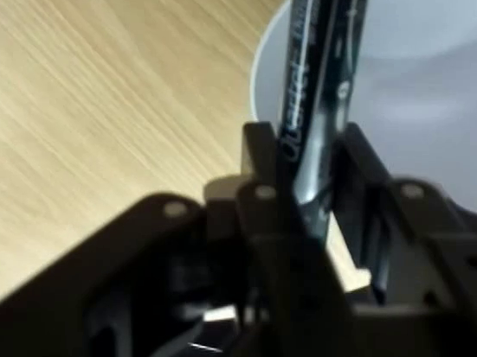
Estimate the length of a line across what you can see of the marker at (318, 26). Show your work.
Physical size ≈ 1.5 cm
Opposite edges: (289, 22), (361, 33)
Size in the image = √((361 − 289)² + (33 − 22)²) = 73 px
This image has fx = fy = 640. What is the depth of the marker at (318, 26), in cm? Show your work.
Distance = focal length × physical size / size in the image = 640 × 1.5 / 73 = 13.2 cm
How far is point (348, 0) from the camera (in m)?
0.128
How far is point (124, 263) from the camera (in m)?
0.103
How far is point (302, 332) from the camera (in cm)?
8.1
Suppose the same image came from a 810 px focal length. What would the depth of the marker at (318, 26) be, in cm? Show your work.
Distance = focal length × physical size / size in the image = 810 × 1.5 / 73 = 16.6 cm
